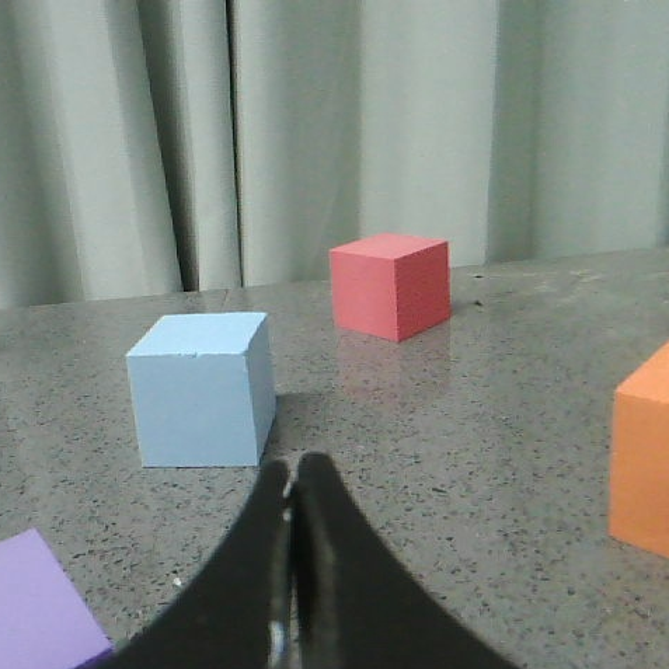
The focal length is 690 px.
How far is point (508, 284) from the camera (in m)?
0.575
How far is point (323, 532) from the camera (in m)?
0.089
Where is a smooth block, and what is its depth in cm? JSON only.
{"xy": [201, 370], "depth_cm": 32.5}
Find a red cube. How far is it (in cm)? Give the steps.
Location: (390, 276)
Edges: (332, 290), (449, 285)
Size in pixels = sqrt((449 - 332)^2 + (290 - 285)^2) = 117 px
Physical size ≈ 8.4 cm
Depth = focal length * physical size / size in pixels = 690 * 8.4 / 117 = 49.5 cm
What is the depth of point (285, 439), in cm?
36.2
